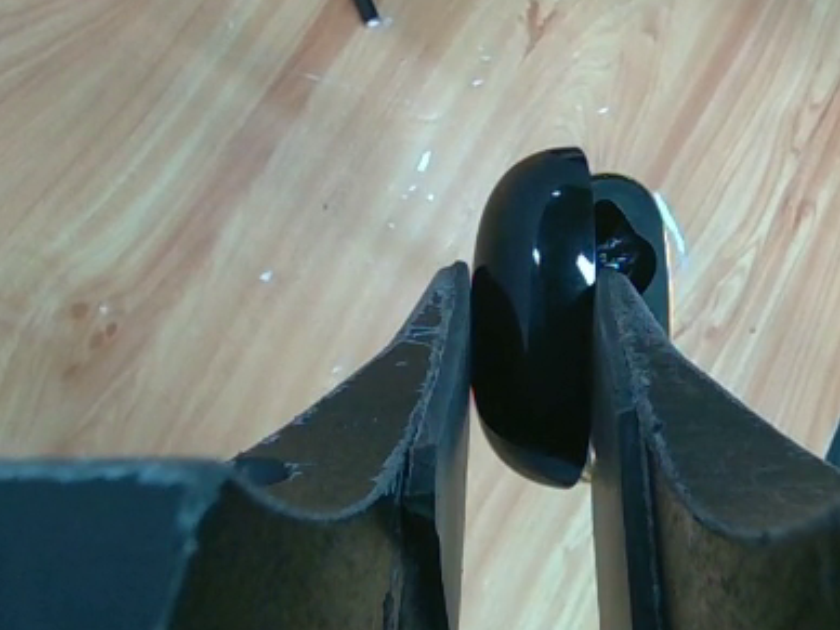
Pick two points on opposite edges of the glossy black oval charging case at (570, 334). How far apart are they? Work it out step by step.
True size ≈ 5.0 cm
Opposite edges: (570, 150), (570, 483)
Size in pixels = 483 - 150 = 333 px
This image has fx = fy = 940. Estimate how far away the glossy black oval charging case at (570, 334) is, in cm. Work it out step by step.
Distance from the camera = focal length × true size / size in pixels = 940 × 5.0 / 333 = 14.1 cm
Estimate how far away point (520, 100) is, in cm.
36.8
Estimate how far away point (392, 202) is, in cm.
34.1
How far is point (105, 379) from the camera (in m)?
0.294
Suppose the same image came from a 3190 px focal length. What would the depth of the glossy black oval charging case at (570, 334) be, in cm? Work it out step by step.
Distance from the camera = focal length × true size / size in pixels = 3190 × 5.0 / 333 = 47.9 cm
